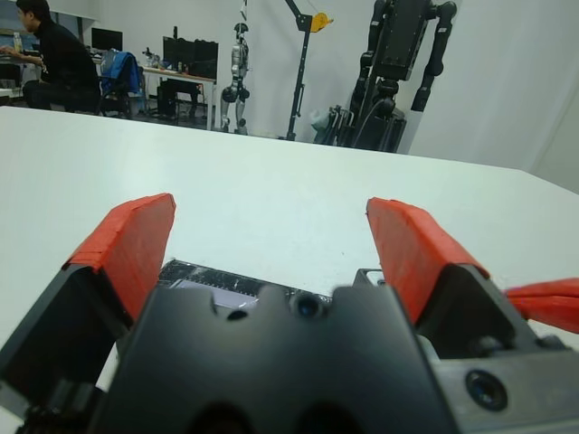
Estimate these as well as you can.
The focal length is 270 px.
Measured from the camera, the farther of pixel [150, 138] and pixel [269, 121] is pixel [269, 121].
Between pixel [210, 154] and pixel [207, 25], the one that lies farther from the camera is pixel [207, 25].
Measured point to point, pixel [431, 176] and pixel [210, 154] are 0.44 m apart.
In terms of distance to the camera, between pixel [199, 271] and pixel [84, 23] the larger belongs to pixel [84, 23].
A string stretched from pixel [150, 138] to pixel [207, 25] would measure 3.08 m.
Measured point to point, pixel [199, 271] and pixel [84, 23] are 4.00 m apart.
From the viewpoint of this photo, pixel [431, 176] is 0.55 m away.
